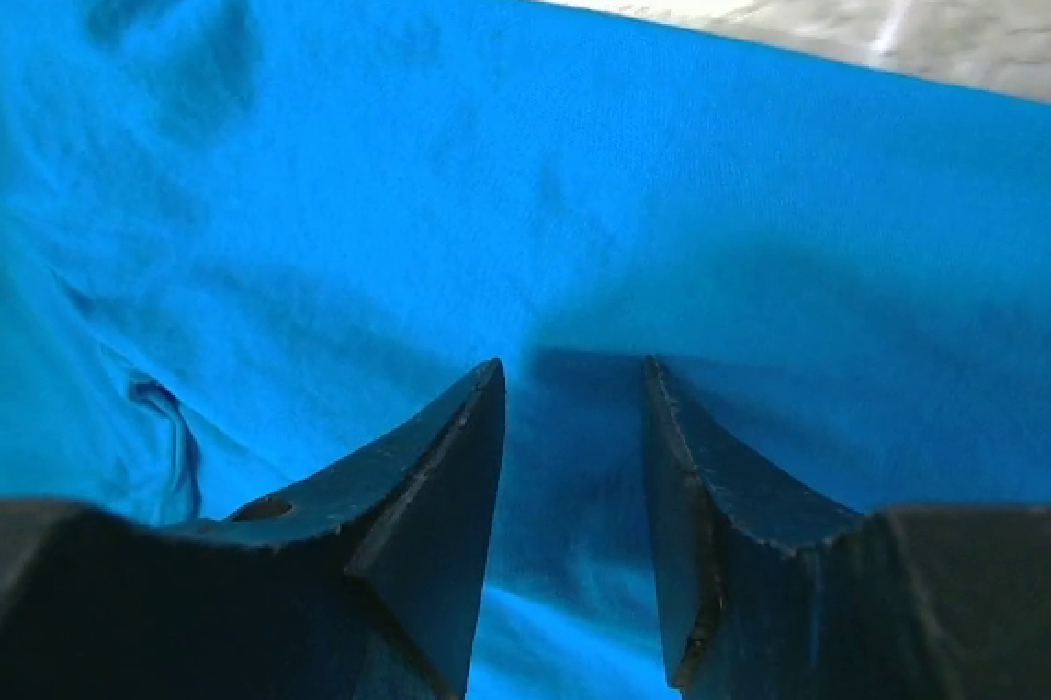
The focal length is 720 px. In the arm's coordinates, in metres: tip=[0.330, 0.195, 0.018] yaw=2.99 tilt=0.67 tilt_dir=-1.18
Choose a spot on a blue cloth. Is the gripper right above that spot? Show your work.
Blue cloth: at (294, 195)
Spot straight below the gripper: (574, 378)
Offset right in the picture ≈ -0.067 m
Offset up in the picture ≈ 0.034 m
Picture right, in the arm's axes = (cos(yaw), sin(yaw)) = (cos(2.99), sin(2.99)) = (-0.989, 0.151)
Picture up, in the arm's axes = (-sin(yaw), cos(yaw)) = (-0.151, -0.989)
Move = offset right × picture right + offset up × picture up = -0.067 × (-0.989, 0.151) + 0.034 × (-0.151, -0.989) = (0.061, -0.044) m
Target = tip + move = (0.330, 0.195) + (0.061, -0.044) = (0.391, 0.151) m
Length of the move = √(0.061² + (-0.044)²) = 0.075 m
Lined up (within 0.02 m)? 0.075 ≥ 0.02, so no
